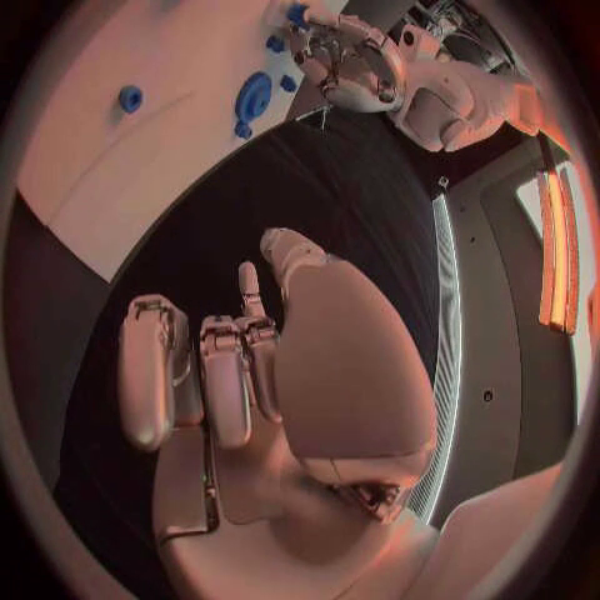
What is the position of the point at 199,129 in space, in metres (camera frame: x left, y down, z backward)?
(0.105, -0.150, -0.130)

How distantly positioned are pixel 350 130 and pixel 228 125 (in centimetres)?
138.4

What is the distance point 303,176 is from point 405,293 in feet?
3.11

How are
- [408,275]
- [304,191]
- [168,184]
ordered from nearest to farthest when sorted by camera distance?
1. [168,184]
2. [304,191]
3. [408,275]

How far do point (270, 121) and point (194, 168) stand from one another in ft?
0.59

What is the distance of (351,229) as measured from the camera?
0.87m

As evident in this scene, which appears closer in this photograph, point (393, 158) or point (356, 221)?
point (356, 221)

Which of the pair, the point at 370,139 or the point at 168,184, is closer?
the point at 168,184

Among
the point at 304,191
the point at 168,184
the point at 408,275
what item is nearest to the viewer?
the point at 168,184

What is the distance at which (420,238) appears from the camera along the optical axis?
1.35 meters

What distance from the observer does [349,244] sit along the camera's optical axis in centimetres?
84.5

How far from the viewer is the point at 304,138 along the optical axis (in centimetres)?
80.5

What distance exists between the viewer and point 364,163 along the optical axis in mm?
1056

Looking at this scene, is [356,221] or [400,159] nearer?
[356,221]

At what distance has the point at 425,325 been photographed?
120.8cm

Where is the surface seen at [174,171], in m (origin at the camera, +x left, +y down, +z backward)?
(0.137, -0.116, -0.140)

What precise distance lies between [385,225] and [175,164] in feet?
4.05

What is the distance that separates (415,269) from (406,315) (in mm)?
392

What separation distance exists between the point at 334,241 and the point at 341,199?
0.813 ft

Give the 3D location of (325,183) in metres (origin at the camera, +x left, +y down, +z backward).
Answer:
(-0.162, -0.510, -0.824)

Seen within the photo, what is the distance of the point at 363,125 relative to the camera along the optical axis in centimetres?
119.1

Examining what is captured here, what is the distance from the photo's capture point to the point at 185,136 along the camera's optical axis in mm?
120

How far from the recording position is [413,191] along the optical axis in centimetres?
145.4
